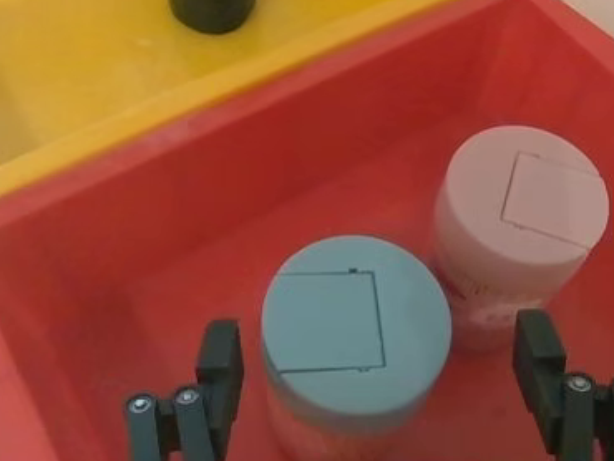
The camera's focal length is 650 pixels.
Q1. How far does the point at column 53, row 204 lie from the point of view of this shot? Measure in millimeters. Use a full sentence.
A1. Seen from the camera, the point at column 53, row 204 lies at a depth of 208 mm.

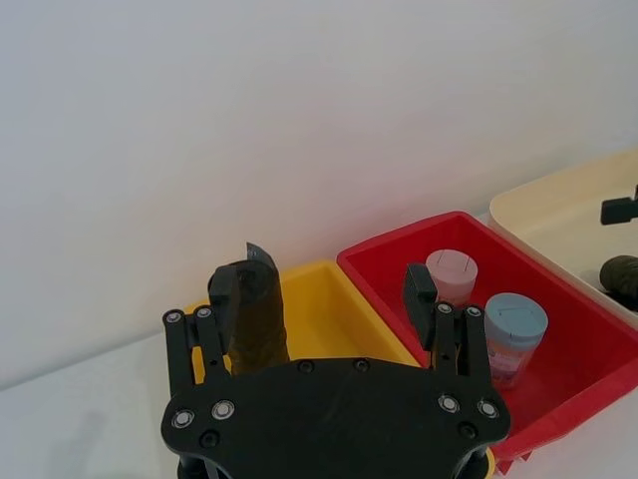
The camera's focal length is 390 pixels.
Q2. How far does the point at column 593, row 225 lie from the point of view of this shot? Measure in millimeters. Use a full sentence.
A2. Seen from the camera, the point at column 593, row 225 lies at a depth of 580 mm.

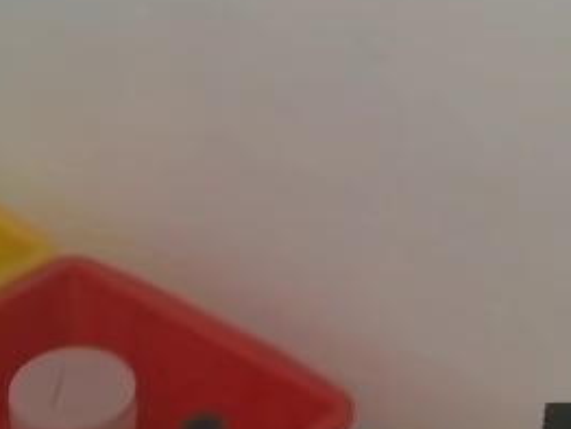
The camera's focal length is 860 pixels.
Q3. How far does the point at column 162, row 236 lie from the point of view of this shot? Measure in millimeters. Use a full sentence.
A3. Seen from the camera, the point at column 162, row 236 lies at a depth of 532 mm.

